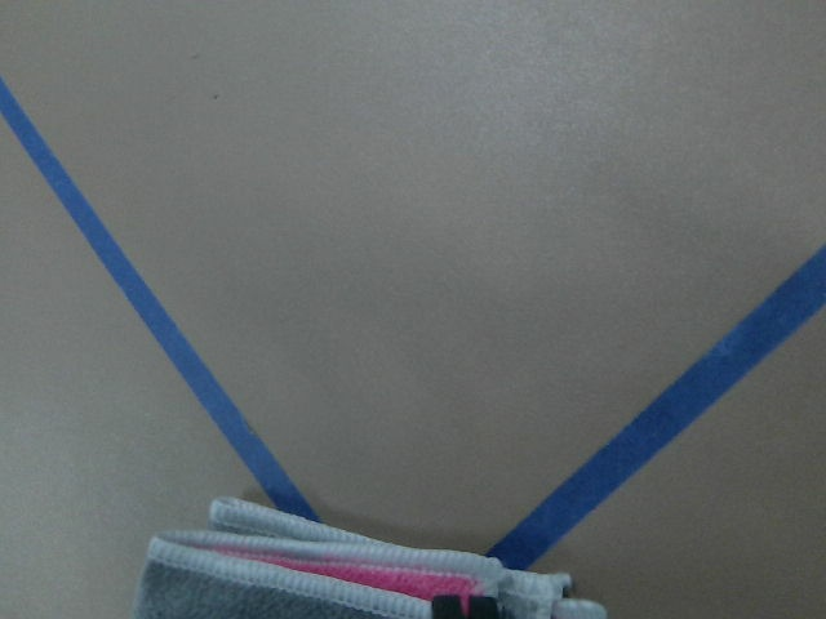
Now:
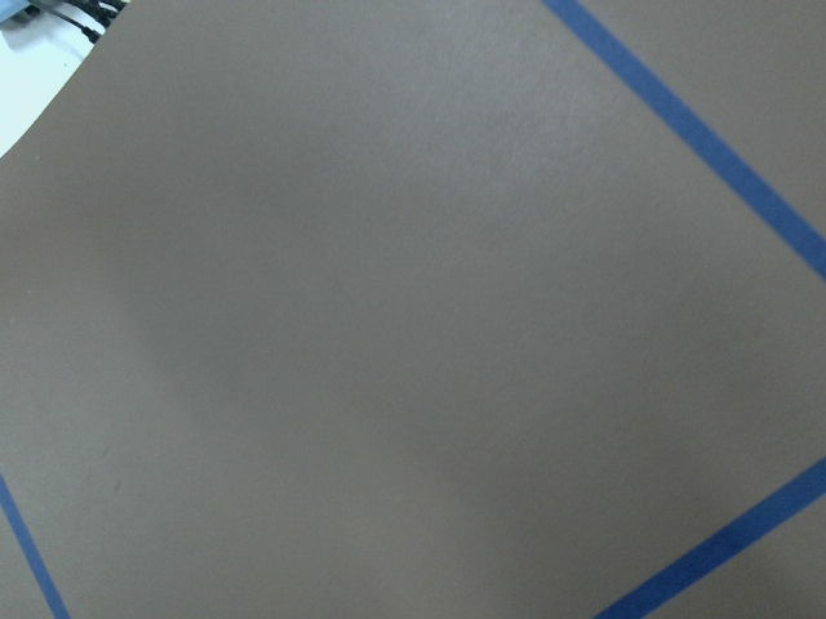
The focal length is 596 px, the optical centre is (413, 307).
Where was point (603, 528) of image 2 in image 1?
out of view
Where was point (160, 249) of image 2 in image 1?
out of view
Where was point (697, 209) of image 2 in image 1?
out of view
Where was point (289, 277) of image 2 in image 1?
out of view
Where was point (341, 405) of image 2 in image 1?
out of view
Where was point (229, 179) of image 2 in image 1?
out of view
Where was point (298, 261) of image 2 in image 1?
out of view
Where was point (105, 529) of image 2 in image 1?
[200, 164]
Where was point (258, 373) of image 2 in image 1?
out of view
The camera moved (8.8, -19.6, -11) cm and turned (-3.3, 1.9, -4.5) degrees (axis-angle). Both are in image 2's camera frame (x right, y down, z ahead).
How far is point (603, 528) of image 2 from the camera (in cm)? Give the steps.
In image 1: out of view, so can't triangulate
Depth ~ 24.2 cm
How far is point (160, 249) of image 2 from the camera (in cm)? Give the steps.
In image 1: out of view, so can't triangulate
Depth ~ 33.0 cm
